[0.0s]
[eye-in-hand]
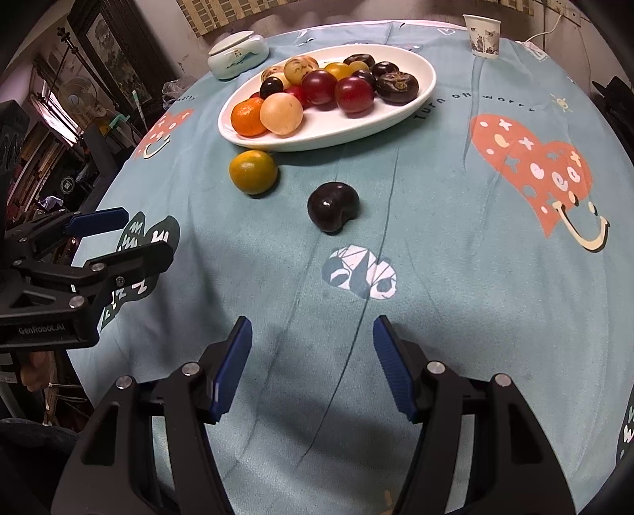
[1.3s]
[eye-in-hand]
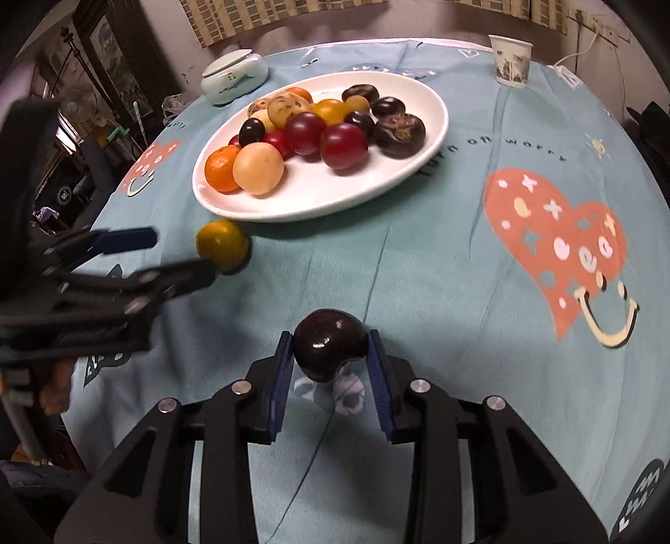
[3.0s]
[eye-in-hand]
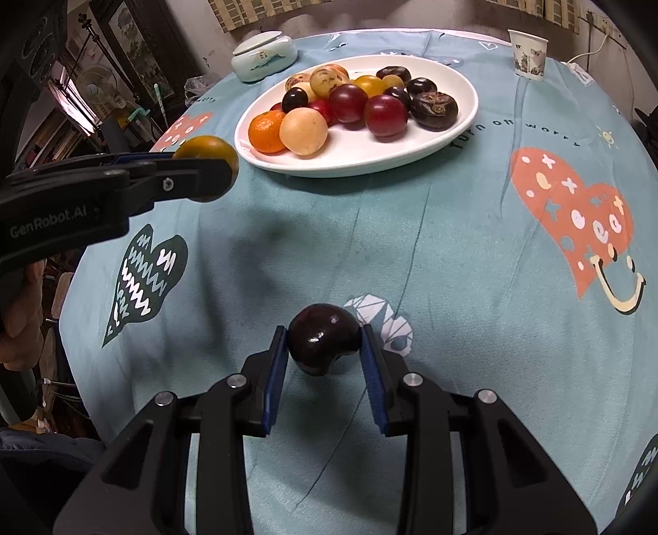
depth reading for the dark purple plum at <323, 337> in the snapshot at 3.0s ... 109 mm
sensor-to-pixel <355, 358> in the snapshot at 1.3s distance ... 115 mm
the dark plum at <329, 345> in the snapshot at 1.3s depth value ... 108 mm
